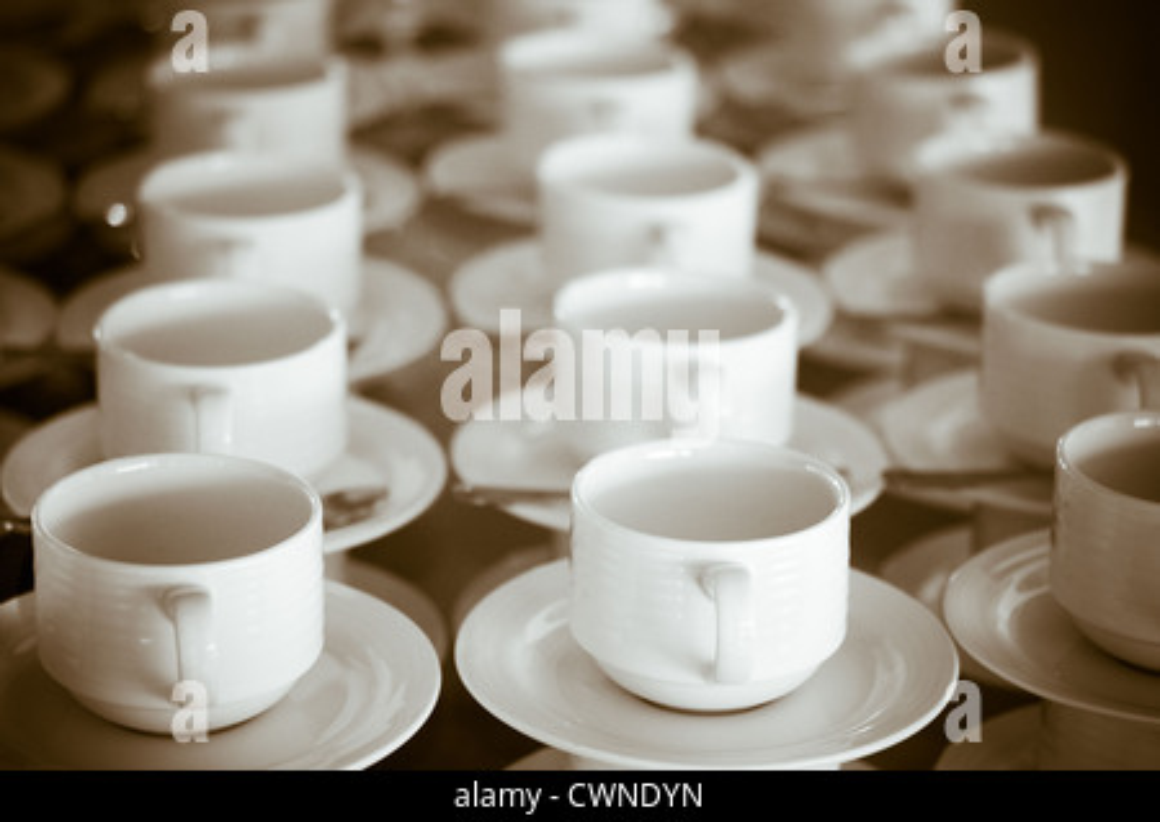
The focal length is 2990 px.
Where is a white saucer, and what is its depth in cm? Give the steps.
Location: (648, 735)
Opposite edges: (462, 678), (947, 699)
Span in the image = √((947 - 462)² + (699 - 678)²) = 485 px
True span ≈ 14.3 cm
Distance = focal length × true span / span in the image = 2990 × 14.3 / 485 = 88.2 cm
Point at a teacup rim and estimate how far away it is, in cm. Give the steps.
Location: (702, 447)
Opposite edges: (573, 485), (851, 496)
Span in the image = √((851 - 573)² + (496 - 485)²) = 278 px
True span ≈ 8.2 cm
Distance = focal length × true span / span in the image = 2990 × 8.2 / 278 = 88.2 cm
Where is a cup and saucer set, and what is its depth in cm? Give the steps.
Location: (692, 663)
Opposite edges: (470, 617), (944, 632)
Span in the image = √((944 - 470)² + (632 - 617)²) = 474 px
True span ≈ 13.9 cm
Distance = focal length × true span / span in the image = 2990 × 13.9 / 474 = 87.7 cm
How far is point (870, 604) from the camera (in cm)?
92.6
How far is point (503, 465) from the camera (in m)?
1.02
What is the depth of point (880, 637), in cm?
91.0
